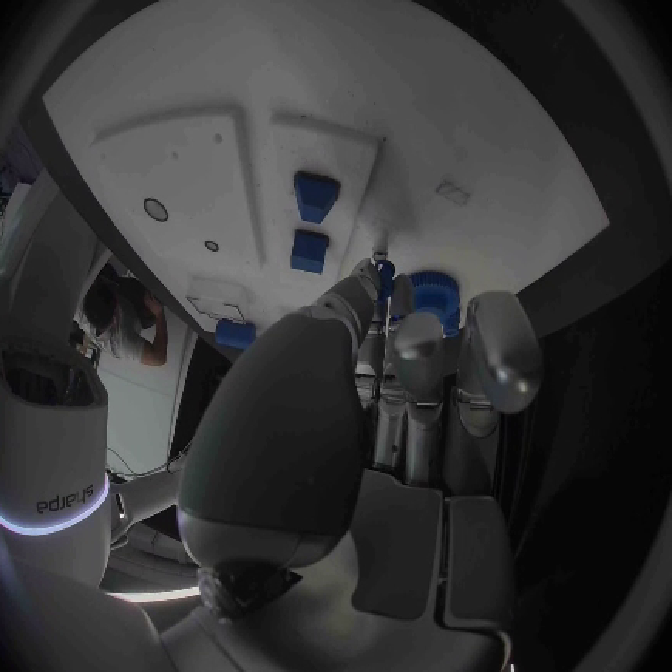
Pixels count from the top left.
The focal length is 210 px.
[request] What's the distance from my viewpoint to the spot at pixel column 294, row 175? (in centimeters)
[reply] The spot at pixel column 294, row 175 has a depth from the camera of 9.7cm.
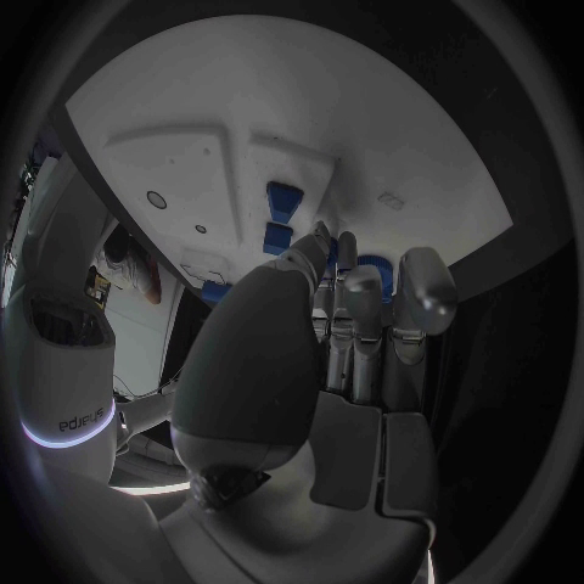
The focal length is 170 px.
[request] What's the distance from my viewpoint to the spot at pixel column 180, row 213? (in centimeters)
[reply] The spot at pixel column 180, row 213 has a depth from the camera of 13.2cm.
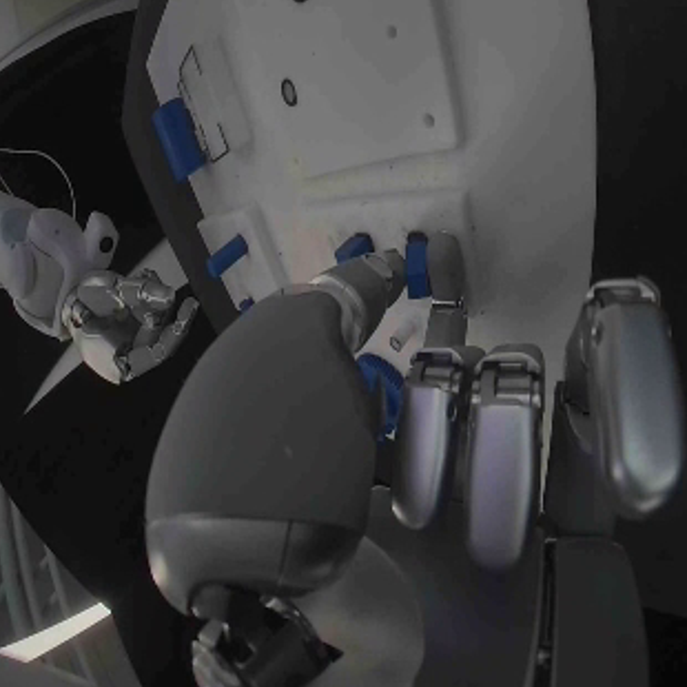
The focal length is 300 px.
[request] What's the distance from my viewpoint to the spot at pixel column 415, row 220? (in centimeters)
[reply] The spot at pixel column 415, row 220 has a depth from the camera of 13.2cm.
